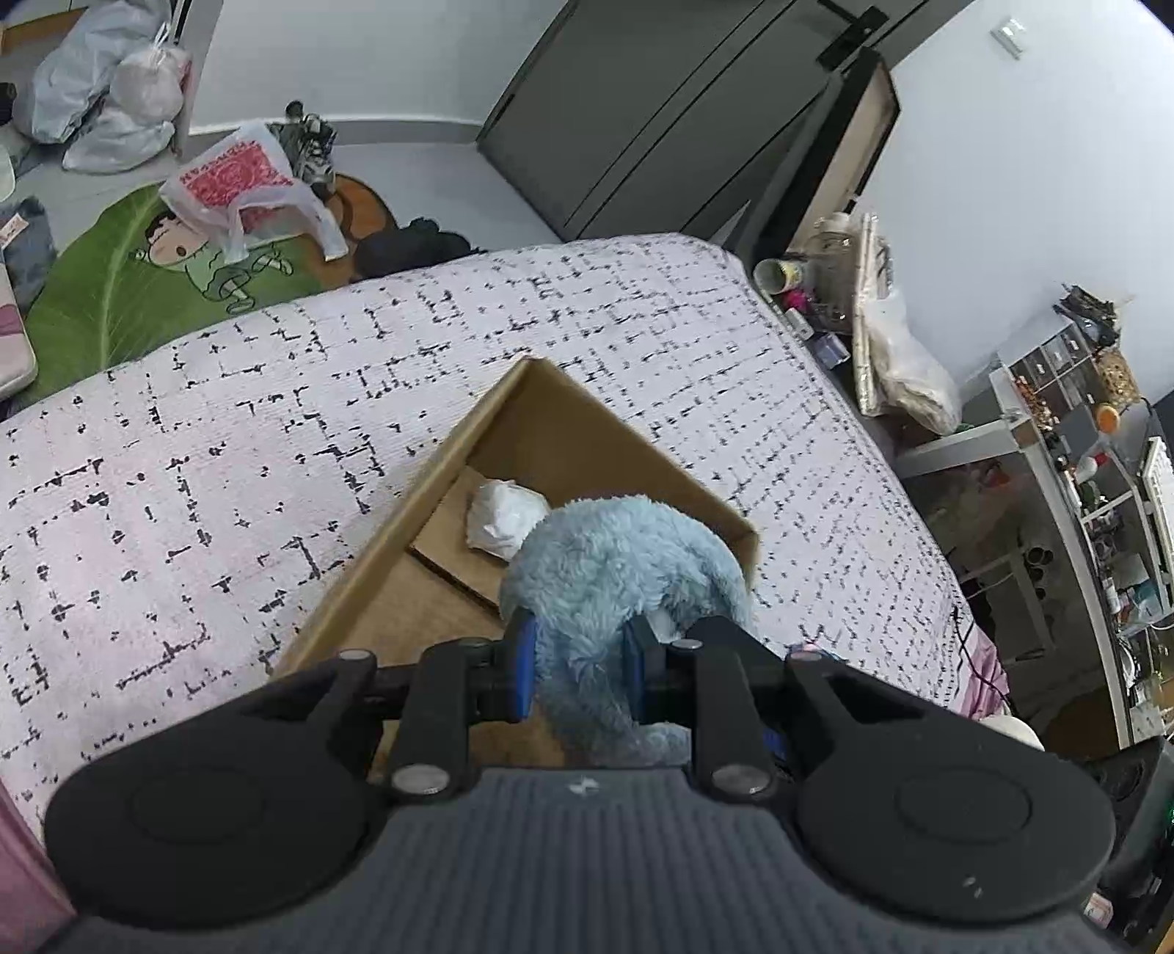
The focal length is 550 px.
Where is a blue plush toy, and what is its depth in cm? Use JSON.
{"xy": [617, 580], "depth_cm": 14.3}
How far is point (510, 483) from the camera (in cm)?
29.0
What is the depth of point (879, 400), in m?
0.842
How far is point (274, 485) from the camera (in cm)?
24.2
